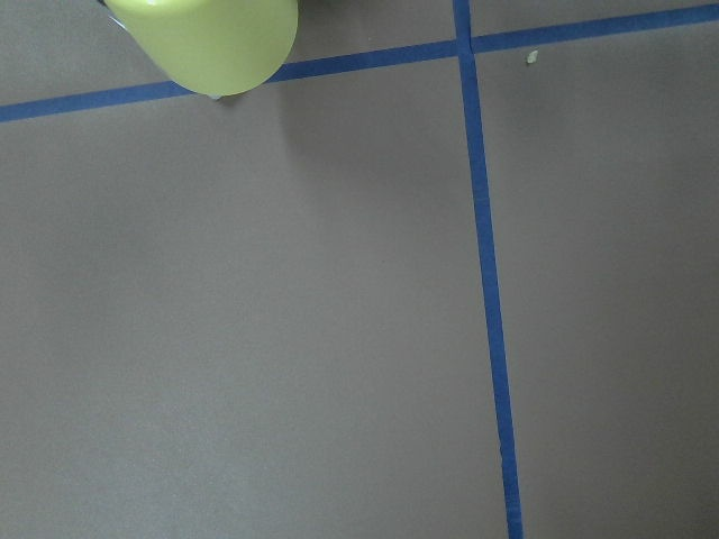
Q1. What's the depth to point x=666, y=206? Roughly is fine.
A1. 32 cm.

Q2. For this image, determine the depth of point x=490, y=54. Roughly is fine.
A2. 32 cm.

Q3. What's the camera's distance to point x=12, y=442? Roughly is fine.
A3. 36 cm.

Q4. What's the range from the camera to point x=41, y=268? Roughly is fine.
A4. 35 cm.

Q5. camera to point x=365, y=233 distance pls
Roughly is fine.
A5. 33 cm.

